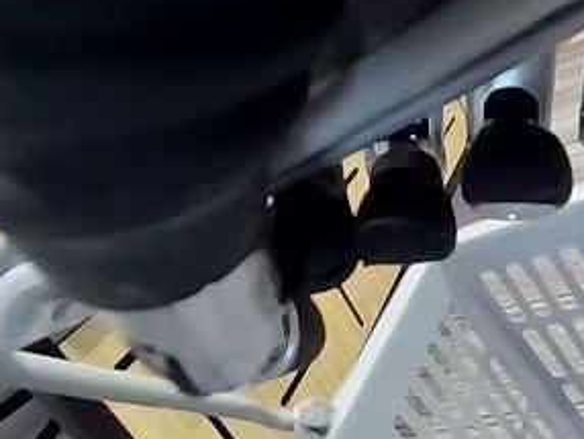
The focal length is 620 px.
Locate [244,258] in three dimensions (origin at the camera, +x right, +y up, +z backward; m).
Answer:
(-0.006, -0.005, -0.081)

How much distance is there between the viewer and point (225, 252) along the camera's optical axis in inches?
3.04

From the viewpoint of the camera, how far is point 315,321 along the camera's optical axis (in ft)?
0.352

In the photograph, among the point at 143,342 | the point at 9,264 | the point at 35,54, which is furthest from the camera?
the point at 9,264

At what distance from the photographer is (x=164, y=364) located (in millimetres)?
93

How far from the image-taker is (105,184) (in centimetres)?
6.5

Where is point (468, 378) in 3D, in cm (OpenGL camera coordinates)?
(8.6, -7.8, -29.2)

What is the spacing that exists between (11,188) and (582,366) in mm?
312

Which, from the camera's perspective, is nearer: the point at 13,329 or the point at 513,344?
the point at 13,329

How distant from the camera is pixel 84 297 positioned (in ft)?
0.261

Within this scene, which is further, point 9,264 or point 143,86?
point 9,264

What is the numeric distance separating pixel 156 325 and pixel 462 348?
24.3 centimetres

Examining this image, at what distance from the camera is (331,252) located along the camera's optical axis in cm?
10.4

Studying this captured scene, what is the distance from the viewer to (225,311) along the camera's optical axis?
0.085 metres

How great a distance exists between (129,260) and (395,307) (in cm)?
22.2

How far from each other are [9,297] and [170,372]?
7.0 centimetres

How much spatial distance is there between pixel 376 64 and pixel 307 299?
0.045 meters

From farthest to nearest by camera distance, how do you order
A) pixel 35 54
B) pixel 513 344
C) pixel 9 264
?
pixel 513 344 → pixel 9 264 → pixel 35 54

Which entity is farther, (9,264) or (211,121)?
(9,264)

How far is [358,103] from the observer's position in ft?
0.245

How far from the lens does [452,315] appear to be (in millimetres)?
303

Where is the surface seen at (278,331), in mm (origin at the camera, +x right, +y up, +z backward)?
(-2, -17, -96)

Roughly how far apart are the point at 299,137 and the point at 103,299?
31mm
